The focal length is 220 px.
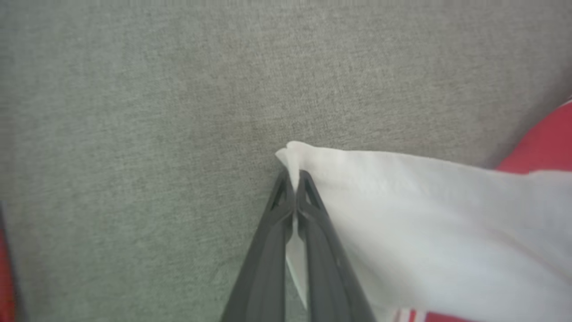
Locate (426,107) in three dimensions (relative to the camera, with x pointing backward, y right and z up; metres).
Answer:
(-0.106, 0.070, 0.031)

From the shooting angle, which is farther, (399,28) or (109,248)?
(399,28)

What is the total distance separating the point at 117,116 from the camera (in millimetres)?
92

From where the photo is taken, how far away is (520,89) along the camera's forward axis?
0.114 m

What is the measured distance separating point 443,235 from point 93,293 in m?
0.157

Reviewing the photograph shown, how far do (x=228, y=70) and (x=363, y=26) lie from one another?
71 millimetres

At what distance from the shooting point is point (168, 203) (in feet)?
0.300

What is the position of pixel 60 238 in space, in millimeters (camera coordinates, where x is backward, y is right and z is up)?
(-87, -95, -29)

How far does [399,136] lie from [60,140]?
15.3cm

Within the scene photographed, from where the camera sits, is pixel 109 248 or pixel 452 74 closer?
pixel 109 248

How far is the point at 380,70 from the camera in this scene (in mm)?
105

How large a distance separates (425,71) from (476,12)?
55mm

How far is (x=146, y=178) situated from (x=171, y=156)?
1.4cm

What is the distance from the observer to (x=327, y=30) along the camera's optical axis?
105 mm

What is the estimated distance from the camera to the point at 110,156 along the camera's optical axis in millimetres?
91

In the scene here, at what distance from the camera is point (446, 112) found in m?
0.107

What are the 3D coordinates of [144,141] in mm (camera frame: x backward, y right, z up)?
(-92, -61, 12)

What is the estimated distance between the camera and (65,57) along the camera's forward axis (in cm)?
9.3

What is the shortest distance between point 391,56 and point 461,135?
0.053 metres

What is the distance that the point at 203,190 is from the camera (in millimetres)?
93
